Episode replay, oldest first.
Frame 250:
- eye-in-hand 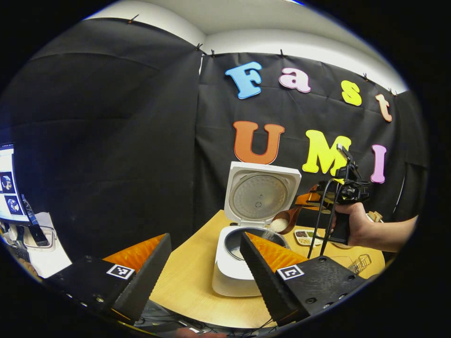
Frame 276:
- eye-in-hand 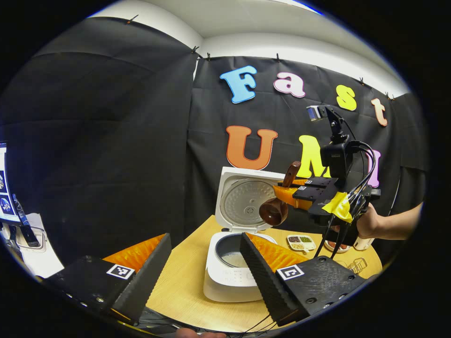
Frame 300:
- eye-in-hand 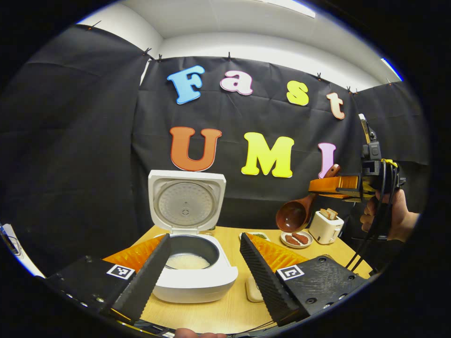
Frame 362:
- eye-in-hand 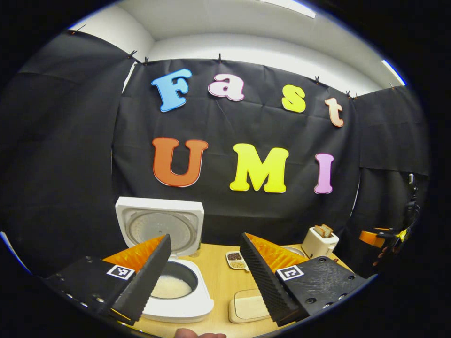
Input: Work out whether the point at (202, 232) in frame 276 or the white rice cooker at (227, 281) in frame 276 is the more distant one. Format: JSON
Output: {"estimate": "point at (202, 232) in frame 276"}
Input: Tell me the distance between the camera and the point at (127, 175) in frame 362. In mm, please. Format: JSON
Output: {"estimate_mm": 773}
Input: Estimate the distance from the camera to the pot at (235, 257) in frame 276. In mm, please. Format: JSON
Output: {"estimate_mm": 453}
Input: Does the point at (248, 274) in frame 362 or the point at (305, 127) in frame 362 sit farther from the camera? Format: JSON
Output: {"estimate": "point at (305, 127) in frame 362"}
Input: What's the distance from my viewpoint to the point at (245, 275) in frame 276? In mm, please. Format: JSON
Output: {"estimate_mm": 268}
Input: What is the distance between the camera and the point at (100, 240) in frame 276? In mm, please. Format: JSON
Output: {"estimate_mm": 493}
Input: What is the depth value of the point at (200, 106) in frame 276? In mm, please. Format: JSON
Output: {"estimate_mm": 966}
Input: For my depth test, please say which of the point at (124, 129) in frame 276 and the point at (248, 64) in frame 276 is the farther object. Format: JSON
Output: {"estimate": "point at (248, 64) in frame 276"}
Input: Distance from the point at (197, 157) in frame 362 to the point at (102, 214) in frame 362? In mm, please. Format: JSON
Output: {"estimate_mm": 721}
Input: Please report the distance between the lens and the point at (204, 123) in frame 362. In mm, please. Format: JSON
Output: {"estimate_mm": 851}
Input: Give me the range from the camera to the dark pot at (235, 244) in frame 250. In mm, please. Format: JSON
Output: {"estimate_mm": 481}
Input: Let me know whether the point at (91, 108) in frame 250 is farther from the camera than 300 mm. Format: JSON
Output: {"estimate": true}
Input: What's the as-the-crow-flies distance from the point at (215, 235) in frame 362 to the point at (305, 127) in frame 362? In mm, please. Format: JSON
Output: {"estimate_mm": 987}
